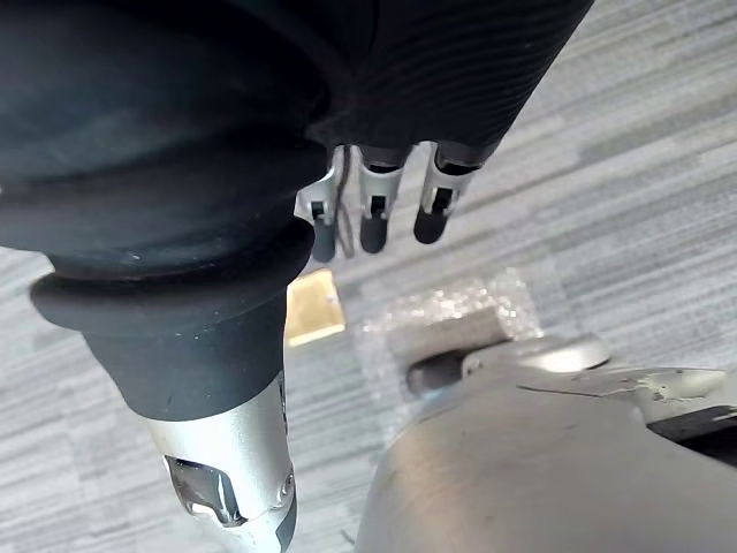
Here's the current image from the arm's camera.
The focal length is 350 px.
Give me the range from the camera to the point at 80,447. I need it in inches. Just the number. 27
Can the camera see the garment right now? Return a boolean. False
What's the camera's distance to the point at 637,348? I need it in inches. Just the number. 22
Give a pixel on a brass floor plate, and its distance along the optical axis in inches. (Use null if it's out of view.) 313,304, 25 inches
